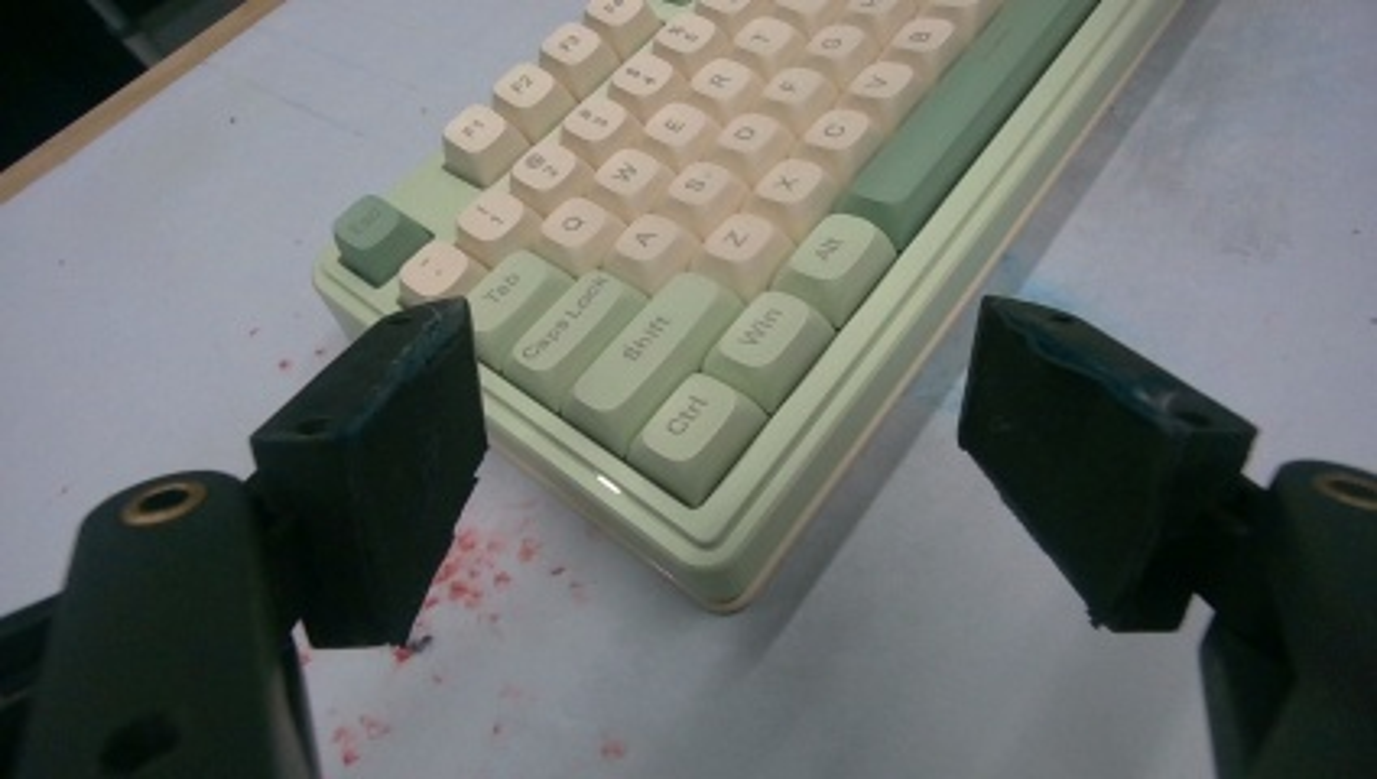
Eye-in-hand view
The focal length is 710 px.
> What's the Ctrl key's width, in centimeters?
1.7 centimetres.
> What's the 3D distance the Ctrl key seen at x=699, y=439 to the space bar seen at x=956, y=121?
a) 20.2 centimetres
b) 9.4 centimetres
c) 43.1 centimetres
b)
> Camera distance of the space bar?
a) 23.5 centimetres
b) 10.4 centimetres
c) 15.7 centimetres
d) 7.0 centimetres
c)
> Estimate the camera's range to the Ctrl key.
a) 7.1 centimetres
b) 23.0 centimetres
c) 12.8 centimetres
c)
